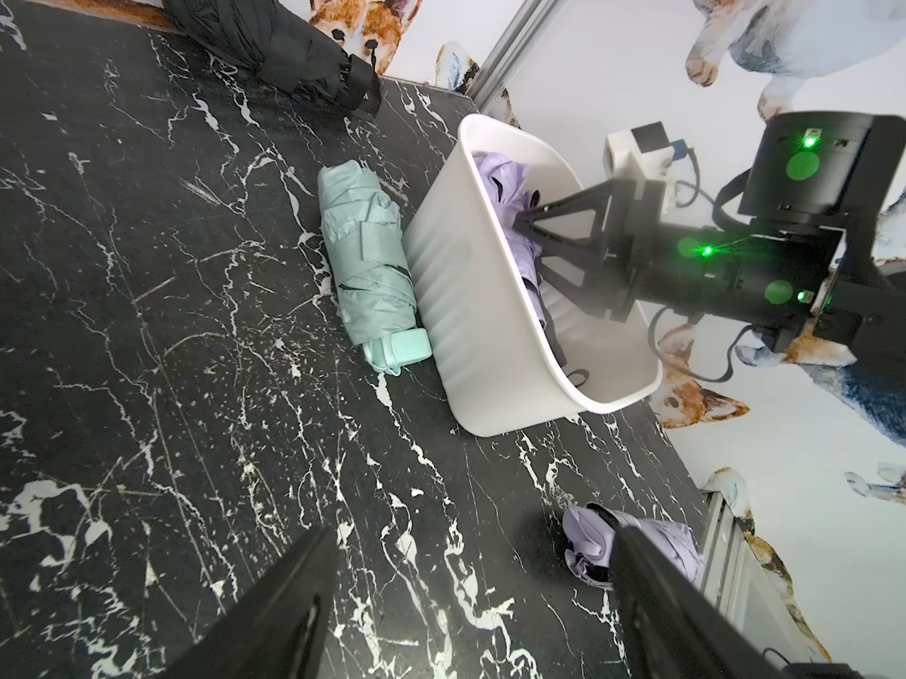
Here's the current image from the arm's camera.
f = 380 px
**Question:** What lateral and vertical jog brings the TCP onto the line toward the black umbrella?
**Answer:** Left: 7.3in; up: 6.0in

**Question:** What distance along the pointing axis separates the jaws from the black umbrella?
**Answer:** 12.5in

